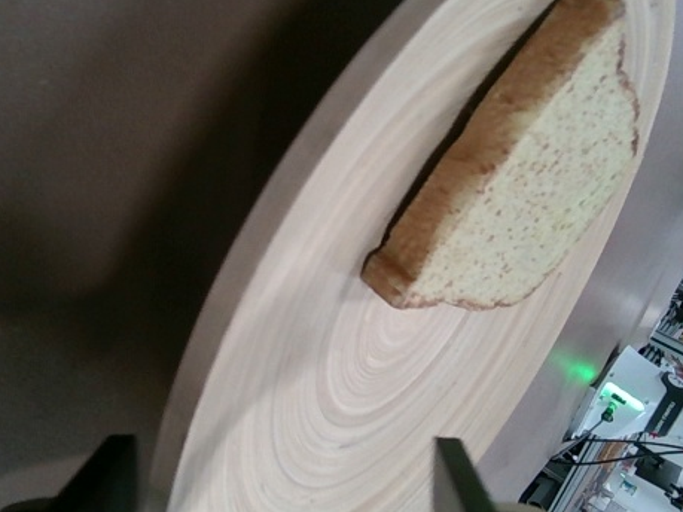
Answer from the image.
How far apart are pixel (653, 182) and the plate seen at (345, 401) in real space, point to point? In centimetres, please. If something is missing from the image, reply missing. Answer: Approximately 56.6 centimeters
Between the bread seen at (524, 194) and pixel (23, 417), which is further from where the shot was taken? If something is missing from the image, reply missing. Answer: The bread seen at (524, 194)
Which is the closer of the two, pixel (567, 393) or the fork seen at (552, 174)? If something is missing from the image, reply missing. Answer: missing
